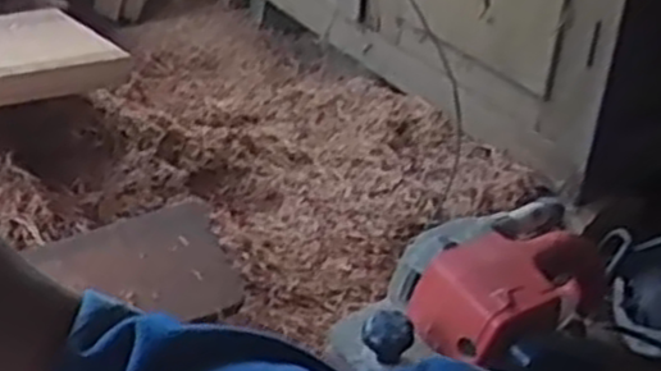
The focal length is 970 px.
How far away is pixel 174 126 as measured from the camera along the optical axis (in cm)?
136.3

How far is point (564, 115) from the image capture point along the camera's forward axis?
4.206 feet

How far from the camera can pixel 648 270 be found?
1.268 m

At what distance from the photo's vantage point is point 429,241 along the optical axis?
3.318ft

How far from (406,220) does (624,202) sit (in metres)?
0.312

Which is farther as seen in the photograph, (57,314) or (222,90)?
(222,90)

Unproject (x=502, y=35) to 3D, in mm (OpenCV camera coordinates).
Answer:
(246, -215, 1397)

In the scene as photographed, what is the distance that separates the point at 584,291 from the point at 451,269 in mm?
235

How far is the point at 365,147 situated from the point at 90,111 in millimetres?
416

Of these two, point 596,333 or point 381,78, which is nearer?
point 596,333

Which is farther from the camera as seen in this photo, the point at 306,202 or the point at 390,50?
the point at 390,50

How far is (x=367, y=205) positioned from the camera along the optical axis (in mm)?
1342

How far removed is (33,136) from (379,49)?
62.1 centimetres

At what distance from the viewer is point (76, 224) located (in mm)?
1087

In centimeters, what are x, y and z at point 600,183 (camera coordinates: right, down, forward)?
(36.8, -0.3, 134.3)

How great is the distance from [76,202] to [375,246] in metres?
0.385

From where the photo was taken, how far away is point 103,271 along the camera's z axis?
0.975 metres

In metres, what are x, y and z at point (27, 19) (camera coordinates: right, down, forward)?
(-0.393, -0.215, 1.253)

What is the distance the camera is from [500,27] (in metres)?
1.382

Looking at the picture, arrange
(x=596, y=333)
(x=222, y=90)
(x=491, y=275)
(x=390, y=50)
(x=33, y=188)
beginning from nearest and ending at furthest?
(x=491, y=275), (x=33, y=188), (x=596, y=333), (x=390, y=50), (x=222, y=90)

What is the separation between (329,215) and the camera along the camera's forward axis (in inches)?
51.73

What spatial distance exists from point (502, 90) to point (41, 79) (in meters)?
0.643

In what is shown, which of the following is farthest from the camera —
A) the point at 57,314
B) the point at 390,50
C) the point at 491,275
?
the point at 390,50
